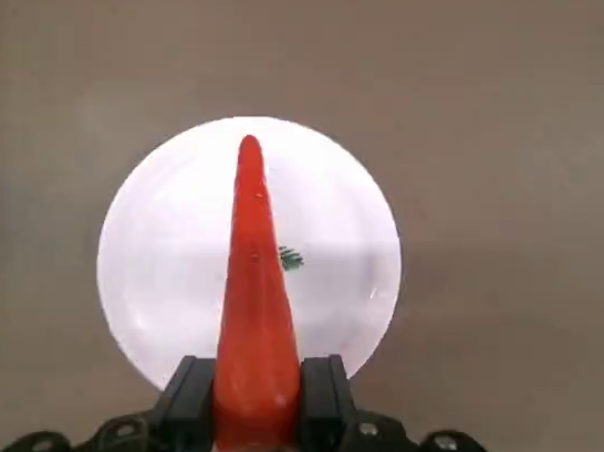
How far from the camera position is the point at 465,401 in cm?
29.9

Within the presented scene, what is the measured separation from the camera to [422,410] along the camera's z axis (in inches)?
11.60

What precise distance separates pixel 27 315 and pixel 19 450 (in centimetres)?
20.9

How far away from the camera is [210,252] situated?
268 mm

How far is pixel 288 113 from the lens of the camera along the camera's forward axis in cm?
27.8

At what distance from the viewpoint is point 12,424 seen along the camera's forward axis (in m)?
0.262

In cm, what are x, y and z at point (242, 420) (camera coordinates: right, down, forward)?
(-1.6, 5.1, 10.9)

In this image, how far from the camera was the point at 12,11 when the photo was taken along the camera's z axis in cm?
25.7

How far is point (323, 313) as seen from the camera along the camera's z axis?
279 millimetres

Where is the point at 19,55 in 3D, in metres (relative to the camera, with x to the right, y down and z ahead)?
(-0.172, -0.104, 0.258)

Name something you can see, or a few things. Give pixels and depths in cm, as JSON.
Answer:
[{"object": "plate", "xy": [155, 260], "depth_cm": 26.2}, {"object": "toy carrot", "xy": [254, 304], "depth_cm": 13.8}]

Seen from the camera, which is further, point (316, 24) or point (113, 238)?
point (316, 24)

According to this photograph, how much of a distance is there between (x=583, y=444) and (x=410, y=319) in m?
0.164

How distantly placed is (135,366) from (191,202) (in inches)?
4.16

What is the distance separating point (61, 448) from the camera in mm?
89

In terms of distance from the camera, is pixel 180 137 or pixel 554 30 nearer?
pixel 180 137

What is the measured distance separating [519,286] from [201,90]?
253 millimetres

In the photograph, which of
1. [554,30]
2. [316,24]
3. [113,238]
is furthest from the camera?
[554,30]
